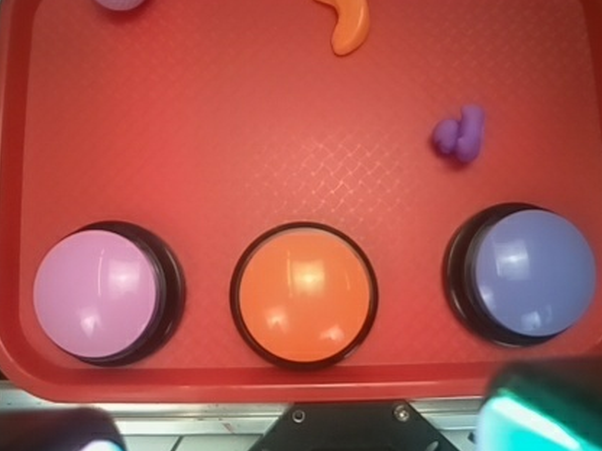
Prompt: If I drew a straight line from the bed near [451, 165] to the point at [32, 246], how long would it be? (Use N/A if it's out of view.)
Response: N/A

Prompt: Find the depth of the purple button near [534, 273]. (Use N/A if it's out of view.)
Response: Its depth is about 25.5 cm.

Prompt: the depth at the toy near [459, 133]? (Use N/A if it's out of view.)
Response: It's roughly 27.7 cm from the lens.

